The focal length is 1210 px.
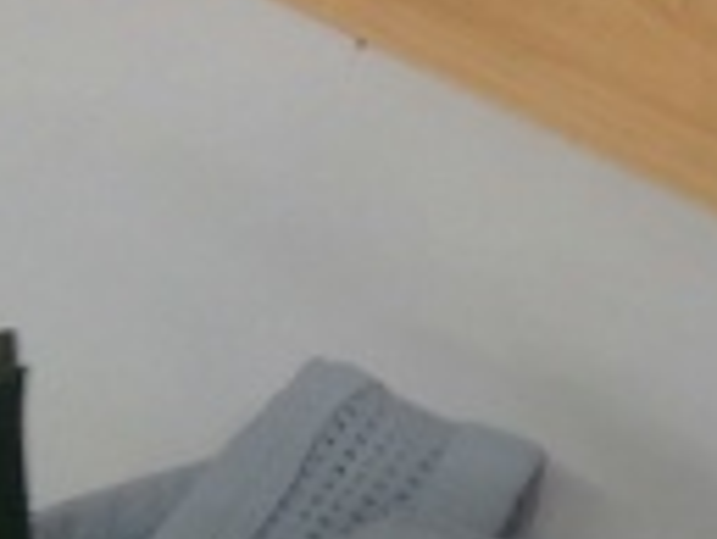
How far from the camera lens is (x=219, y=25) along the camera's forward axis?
0.302m

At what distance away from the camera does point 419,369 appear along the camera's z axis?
239 millimetres

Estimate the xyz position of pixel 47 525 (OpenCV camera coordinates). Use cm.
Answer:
(-5.6, 4.6, 21.2)

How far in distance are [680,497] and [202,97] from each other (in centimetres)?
14.3

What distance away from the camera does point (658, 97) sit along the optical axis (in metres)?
0.308

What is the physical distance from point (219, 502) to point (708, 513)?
88 mm

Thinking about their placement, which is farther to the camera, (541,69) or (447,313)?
(541,69)

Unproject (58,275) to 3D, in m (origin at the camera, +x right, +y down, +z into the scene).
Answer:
(-0.064, 0.001, 0.257)

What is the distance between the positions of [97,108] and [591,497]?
14.7cm

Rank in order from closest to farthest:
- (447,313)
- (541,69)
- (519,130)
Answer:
(447,313) → (519,130) → (541,69)

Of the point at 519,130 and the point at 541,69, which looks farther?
the point at 541,69

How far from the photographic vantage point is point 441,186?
26.7 cm

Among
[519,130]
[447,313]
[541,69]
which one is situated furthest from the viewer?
[541,69]

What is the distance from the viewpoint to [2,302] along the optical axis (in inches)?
9.97

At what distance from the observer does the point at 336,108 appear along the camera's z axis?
28.3cm

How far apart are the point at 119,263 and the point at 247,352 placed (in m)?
0.037

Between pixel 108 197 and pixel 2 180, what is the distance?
0.085ft

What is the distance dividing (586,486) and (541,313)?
39 millimetres

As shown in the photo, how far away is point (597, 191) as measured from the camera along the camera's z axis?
265mm

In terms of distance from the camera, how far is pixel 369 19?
330mm

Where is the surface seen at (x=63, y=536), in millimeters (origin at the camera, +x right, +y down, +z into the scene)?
(-52, 47, 209)

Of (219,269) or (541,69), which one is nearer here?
(219,269)

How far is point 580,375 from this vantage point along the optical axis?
0.236m
